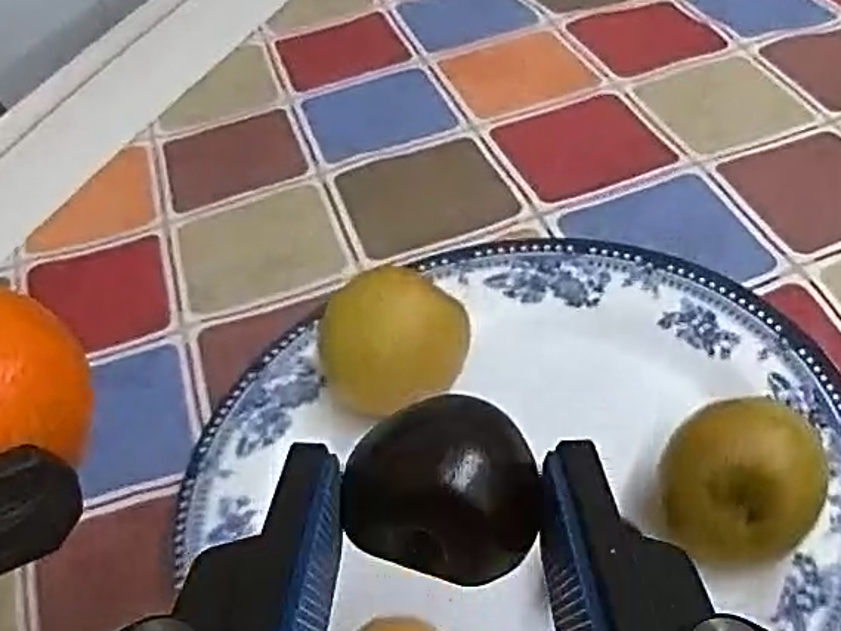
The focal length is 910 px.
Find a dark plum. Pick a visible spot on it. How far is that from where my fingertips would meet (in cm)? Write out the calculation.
Where the fingertips would meet: at (447, 477), depth: about 12.9 cm
Dark plum: at (444, 489), depth: about 11.1 cm
Forward = object depth - fingertip depth = 11.1 - 12.9 = -1.8 cm
Right of the fingertips: about -0.1 cm
Down from the fingertips: about -0.3 cm
Straight-line distance = sqrt(forward^2 + right^2 + down^2) = sqrt((-1.8)^2 + (-0.1)^2 + (-0.3)^2) = 1.8 cm
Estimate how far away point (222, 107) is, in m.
0.481
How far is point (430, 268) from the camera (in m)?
0.342
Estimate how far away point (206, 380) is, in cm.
33.1
